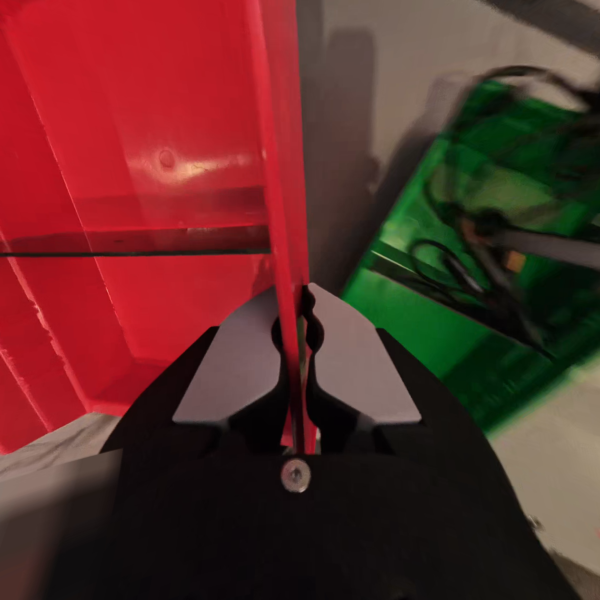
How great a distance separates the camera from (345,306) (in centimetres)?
10.8

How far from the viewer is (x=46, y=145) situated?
176 mm

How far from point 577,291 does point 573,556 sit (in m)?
0.603

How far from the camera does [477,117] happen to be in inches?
6.93

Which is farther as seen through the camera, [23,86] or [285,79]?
[23,86]

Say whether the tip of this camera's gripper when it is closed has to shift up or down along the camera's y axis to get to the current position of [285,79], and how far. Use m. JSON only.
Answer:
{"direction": "up", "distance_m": 0.070}

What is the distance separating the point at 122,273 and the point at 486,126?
0.313 m

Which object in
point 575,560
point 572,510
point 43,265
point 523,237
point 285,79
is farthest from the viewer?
point 575,560

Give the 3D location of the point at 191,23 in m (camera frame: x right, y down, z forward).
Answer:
(-0.058, -0.148, 0.135)

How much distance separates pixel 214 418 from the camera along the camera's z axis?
6.4 centimetres

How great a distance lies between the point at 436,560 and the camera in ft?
0.131

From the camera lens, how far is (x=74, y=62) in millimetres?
154

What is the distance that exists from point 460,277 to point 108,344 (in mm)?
356

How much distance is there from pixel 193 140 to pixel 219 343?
0.458 ft

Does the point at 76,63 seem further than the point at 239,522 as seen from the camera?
Yes

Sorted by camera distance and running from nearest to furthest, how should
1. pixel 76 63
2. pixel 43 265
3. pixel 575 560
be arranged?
pixel 76 63, pixel 43 265, pixel 575 560

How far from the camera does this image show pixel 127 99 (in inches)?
6.13

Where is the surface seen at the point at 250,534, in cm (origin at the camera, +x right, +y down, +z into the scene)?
(-0.8, 4.0, 4.3)

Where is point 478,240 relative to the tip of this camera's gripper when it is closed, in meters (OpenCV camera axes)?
(0.166, -0.048, 0.088)

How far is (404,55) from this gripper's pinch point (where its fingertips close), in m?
0.254

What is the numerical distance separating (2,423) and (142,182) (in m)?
0.182

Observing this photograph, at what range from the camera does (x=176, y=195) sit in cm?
17.4

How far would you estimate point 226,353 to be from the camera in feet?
0.276

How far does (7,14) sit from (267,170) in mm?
220

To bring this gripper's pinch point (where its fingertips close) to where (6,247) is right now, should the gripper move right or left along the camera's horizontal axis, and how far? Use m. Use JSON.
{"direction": "left", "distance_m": 0.188}

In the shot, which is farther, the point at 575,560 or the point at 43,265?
the point at 575,560

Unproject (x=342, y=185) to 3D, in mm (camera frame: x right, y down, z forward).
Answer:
(49, -132, 289)
